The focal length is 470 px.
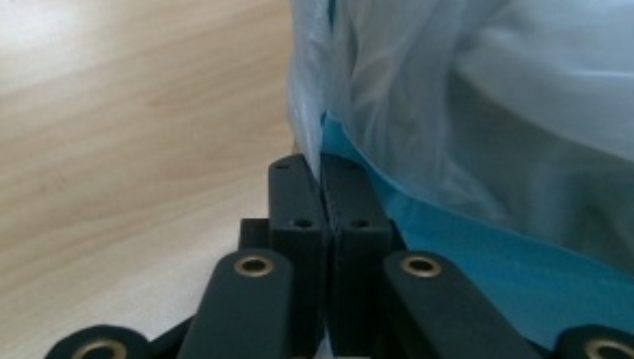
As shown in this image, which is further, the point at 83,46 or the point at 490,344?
the point at 83,46

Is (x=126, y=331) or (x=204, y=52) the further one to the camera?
(x=204, y=52)

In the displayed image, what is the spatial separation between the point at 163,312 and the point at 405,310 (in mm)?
179

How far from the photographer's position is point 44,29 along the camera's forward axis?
0.31m

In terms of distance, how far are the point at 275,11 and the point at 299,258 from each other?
1.127 ft

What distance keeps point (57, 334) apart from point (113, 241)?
0.171ft

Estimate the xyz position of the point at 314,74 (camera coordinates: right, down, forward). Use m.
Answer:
(-0.001, -0.027, 0.123)

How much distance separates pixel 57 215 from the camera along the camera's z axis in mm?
232

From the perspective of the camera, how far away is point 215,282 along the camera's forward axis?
2.82 inches

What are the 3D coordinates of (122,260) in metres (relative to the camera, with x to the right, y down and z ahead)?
(-0.098, 0.041, 0.227)

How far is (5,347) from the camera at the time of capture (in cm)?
18.8

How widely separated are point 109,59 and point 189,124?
75mm

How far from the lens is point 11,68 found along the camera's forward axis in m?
0.28

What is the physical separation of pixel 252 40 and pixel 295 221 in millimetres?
300

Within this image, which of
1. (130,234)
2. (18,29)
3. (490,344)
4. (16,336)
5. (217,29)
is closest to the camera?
(490,344)

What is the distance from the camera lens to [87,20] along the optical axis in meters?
0.33

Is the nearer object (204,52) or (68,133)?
(68,133)

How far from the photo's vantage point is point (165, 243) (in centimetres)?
23.9

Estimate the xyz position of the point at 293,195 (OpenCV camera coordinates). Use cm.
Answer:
(-0.5, 0.4, 9.9)

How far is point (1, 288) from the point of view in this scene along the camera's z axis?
202 millimetres

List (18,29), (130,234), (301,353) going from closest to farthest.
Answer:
1. (301,353)
2. (130,234)
3. (18,29)

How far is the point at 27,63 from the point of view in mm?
287

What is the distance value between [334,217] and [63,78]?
26.3cm
